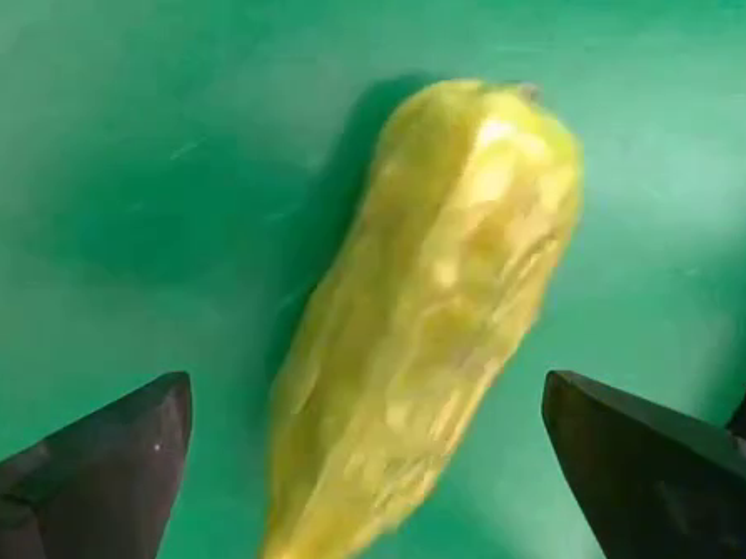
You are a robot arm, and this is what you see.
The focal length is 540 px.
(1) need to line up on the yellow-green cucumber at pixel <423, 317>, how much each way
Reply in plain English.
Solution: I'd say 10 mm to the right and 12 mm up.
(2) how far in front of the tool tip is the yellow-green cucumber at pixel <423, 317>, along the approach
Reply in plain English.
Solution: 10 mm.
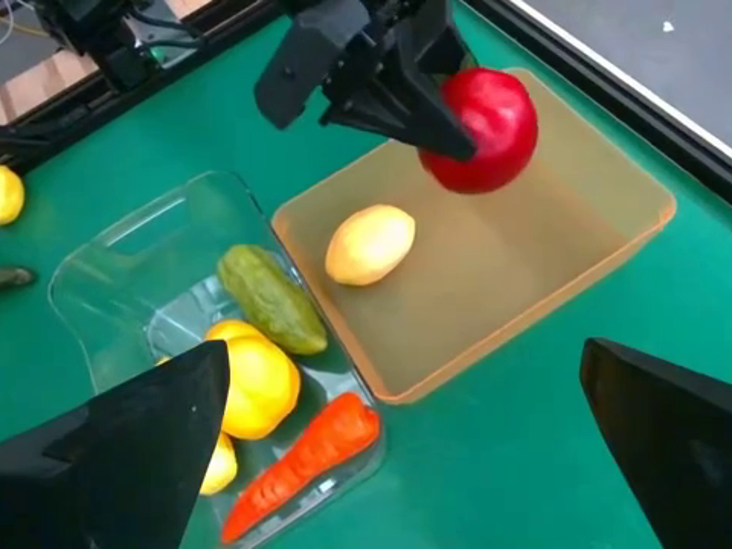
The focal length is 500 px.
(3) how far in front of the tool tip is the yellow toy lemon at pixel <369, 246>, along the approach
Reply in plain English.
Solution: 281 mm.
